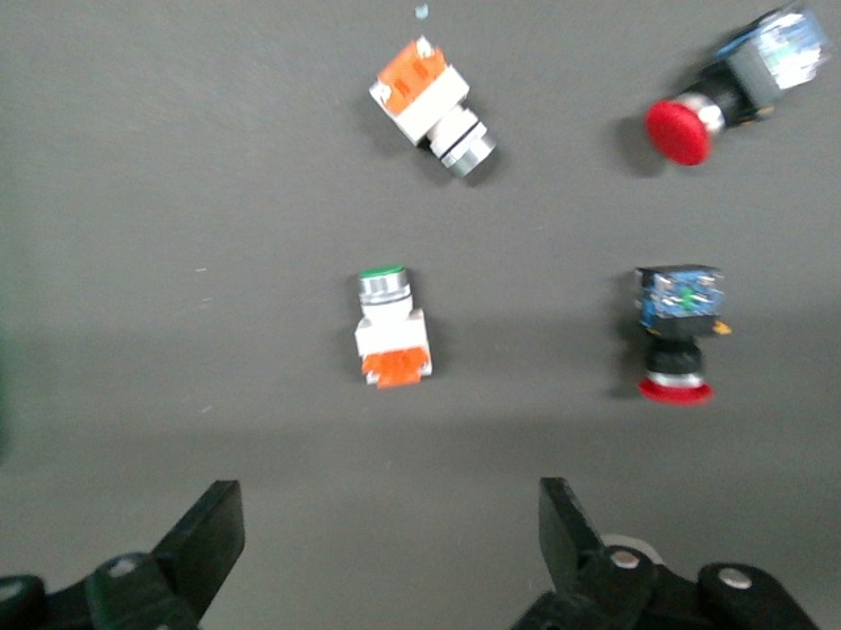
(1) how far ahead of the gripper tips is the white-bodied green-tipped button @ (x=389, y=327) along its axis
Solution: Around 11.5 cm forward.
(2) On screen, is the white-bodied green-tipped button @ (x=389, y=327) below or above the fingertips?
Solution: The white-bodied green-tipped button @ (x=389, y=327) appears above the fingertips in the photo.
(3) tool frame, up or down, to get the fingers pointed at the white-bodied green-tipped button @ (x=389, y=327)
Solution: It's up.
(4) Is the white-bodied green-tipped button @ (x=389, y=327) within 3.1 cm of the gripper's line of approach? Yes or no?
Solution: no
